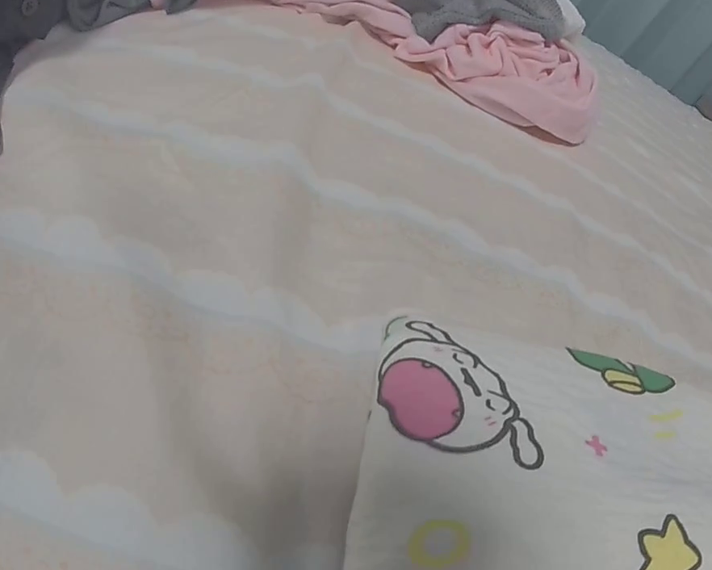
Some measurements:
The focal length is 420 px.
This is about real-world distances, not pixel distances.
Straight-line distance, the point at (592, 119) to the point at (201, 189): 30.6 cm.
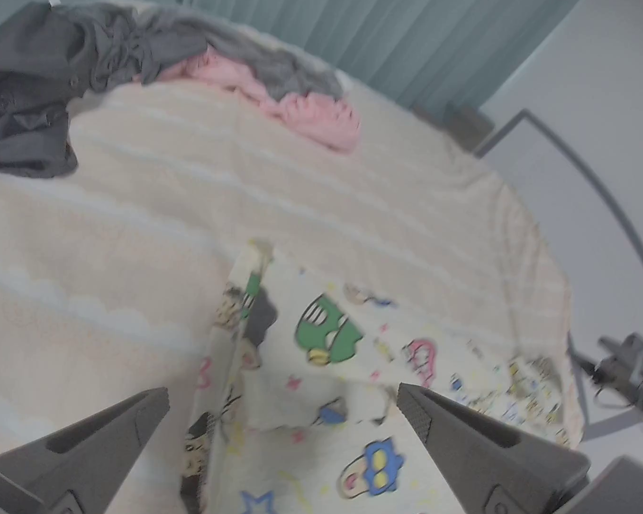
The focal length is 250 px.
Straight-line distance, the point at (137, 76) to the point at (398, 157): 51.2 cm.
